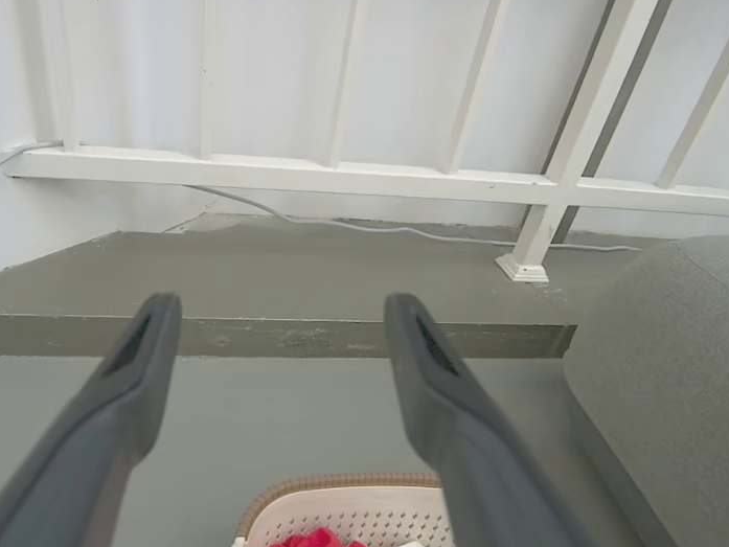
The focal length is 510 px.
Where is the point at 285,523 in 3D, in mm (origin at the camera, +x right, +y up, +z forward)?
(-72, -230, 458)

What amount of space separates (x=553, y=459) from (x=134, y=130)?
79.1cm

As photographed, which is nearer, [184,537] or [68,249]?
[184,537]

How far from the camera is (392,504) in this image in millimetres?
492

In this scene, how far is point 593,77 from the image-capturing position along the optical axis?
834 mm

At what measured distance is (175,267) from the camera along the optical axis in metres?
0.794

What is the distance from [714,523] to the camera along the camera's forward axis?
0.503 m

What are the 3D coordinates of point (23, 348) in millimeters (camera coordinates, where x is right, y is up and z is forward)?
(-482, -107, 643)

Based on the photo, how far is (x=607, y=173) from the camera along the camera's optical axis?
115.1 cm

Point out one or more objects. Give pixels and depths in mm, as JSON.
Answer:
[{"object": "basket", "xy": [328, 506], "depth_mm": 471}]

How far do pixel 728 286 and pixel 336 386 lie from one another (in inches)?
18.19

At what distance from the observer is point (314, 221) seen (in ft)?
3.308

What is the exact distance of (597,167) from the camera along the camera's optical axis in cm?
113.9

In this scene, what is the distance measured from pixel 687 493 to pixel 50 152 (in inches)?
32.90

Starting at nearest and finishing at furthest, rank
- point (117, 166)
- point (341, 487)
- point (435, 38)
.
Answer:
point (341, 487)
point (117, 166)
point (435, 38)

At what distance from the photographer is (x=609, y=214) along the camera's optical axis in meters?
1.189

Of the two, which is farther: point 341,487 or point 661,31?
point 661,31

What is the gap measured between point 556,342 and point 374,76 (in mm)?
558
